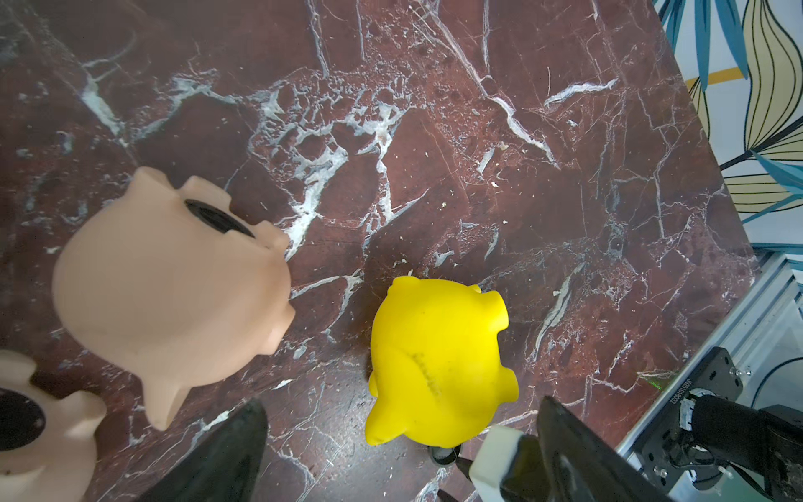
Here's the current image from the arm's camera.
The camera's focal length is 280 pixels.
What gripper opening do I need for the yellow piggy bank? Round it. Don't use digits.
ten centimetres
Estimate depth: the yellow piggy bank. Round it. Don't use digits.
eighteen centimetres
